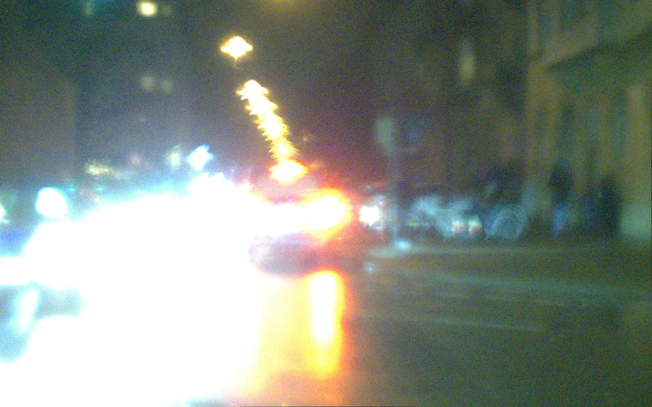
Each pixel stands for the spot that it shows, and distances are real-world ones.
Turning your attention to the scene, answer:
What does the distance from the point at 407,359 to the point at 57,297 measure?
5507mm

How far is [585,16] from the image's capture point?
116ft

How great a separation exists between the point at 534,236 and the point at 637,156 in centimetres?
314

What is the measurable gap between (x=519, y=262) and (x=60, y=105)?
51.4m

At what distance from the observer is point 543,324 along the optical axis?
13.0 metres

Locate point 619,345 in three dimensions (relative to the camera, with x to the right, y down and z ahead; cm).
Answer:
(273, 135, 1077)

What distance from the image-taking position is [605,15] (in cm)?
3158

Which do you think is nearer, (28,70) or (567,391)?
(567,391)

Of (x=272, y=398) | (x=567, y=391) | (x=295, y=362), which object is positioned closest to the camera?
(x=272, y=398)

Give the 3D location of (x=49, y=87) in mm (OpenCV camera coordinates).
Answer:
(-16088, -6523, 68116)

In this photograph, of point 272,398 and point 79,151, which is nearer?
point 272,398

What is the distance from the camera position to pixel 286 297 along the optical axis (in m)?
23.4

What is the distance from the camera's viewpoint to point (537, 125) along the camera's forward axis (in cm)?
4061

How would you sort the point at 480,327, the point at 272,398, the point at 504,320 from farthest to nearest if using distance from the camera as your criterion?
the point at 504,320, the point at 480,327, the point at 272,398

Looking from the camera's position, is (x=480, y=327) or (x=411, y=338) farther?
(x=480, y=327)

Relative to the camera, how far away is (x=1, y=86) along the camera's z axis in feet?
207

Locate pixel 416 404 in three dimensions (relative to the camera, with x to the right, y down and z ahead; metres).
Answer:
(0.63, 1.39, 7.92)

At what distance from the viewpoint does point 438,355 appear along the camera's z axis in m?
10.1

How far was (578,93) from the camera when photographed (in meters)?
34.6

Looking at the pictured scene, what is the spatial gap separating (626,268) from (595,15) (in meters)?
14.7

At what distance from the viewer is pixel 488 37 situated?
170ft

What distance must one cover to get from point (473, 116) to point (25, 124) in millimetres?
26157

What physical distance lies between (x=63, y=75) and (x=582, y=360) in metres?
62.8
